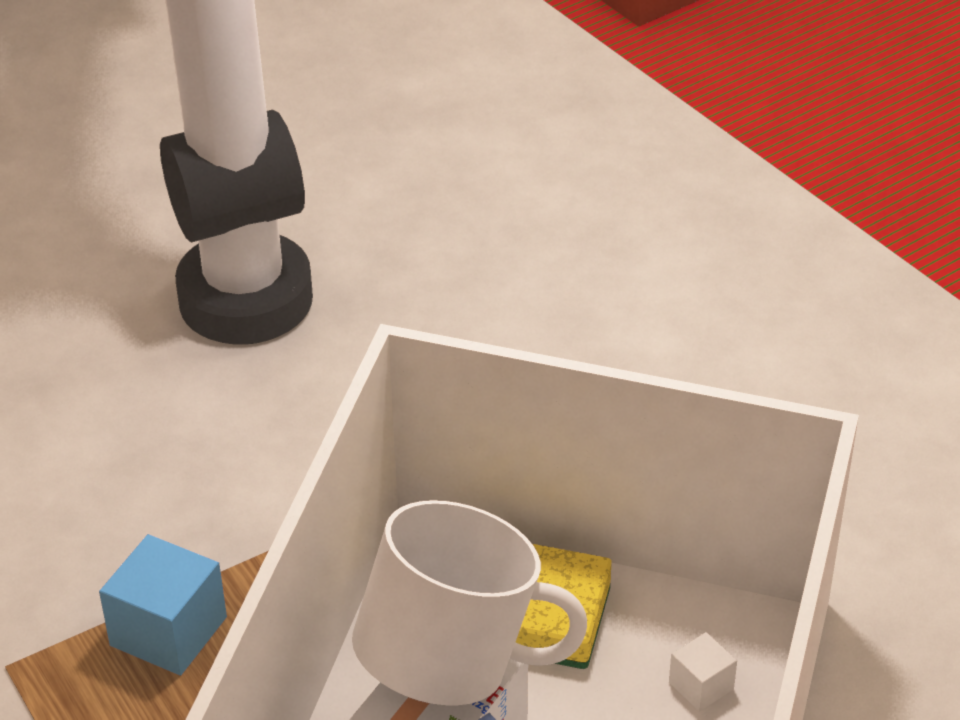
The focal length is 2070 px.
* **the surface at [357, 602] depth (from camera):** 134 cm
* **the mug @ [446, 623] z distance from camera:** 113 cm
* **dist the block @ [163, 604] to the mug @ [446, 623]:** 23 cm
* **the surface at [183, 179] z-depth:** 144 cm
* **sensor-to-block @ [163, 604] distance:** 128 cm
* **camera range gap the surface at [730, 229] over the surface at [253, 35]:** 23 cm
